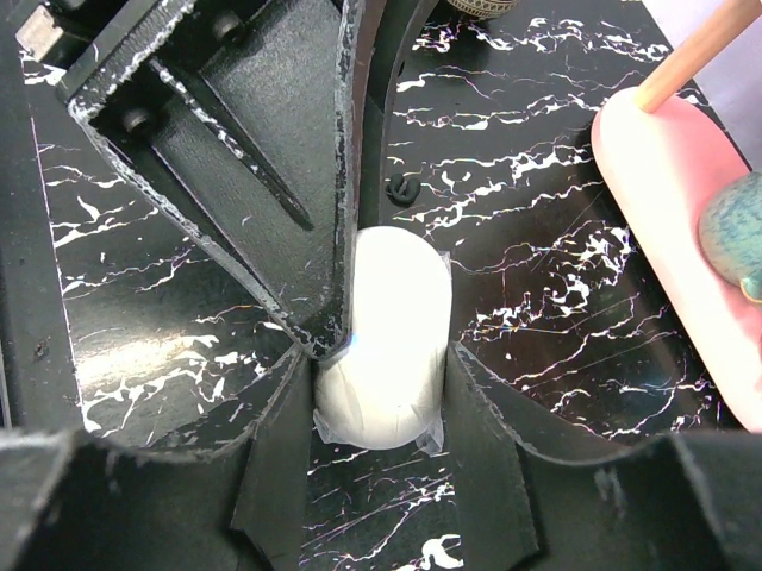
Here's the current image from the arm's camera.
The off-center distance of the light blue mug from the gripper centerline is 291 millimetres to the right.
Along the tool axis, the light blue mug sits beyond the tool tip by 212 millimetres.
